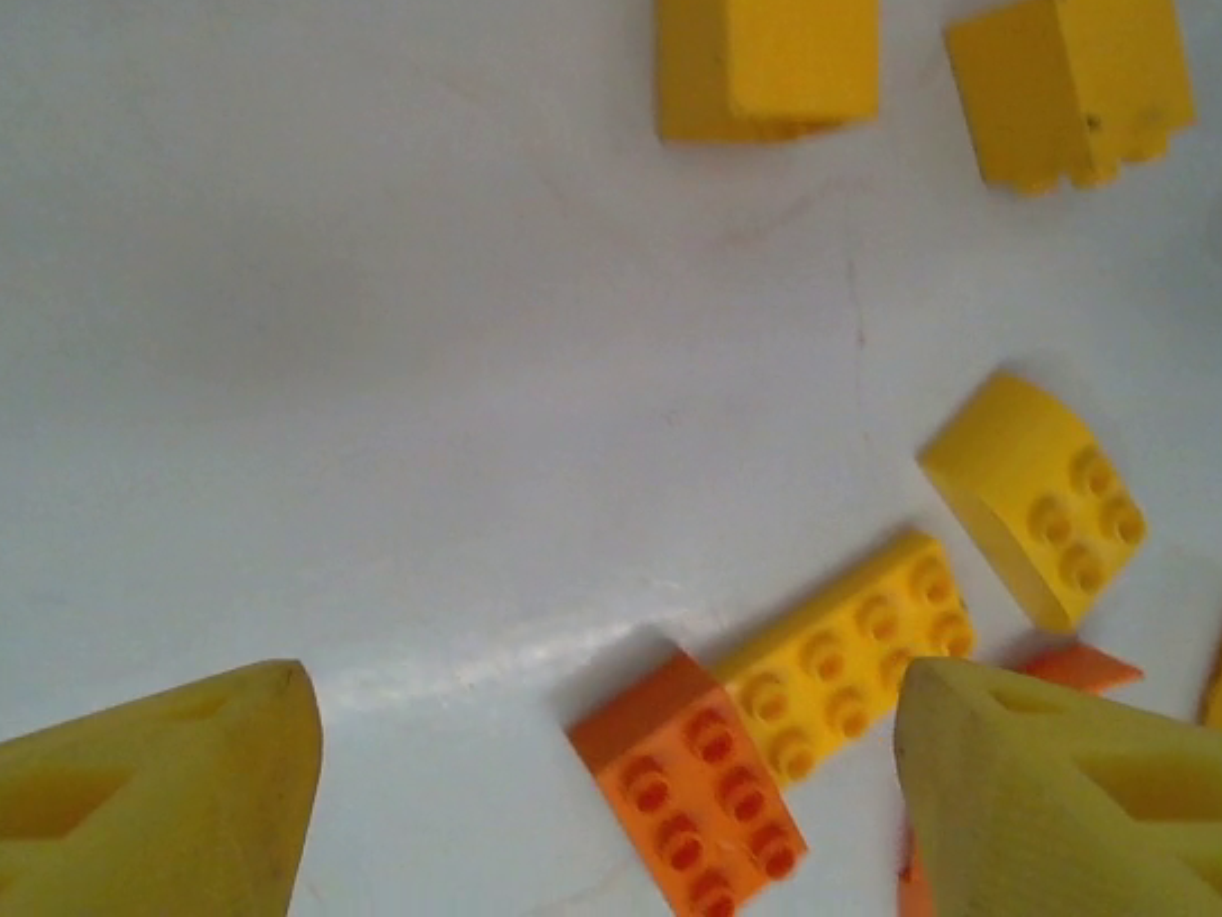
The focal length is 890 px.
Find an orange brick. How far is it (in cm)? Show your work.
Pixel: (692, 794)
Endpoints: (626, 830), (756, 751)
Size in pixels = √((756 - 626)² + (830 - 751)²) = 152 px
Physical size ≈ 3.1 cm
Depth = focal length × physical size / size in pixels = 890 × 3.1 / 152 = 18.2 cm
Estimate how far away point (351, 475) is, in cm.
16.8
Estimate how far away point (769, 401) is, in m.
0.198
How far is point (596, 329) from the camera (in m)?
0.182
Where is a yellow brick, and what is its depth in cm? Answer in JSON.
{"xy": [843, 655], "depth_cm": 19.7}
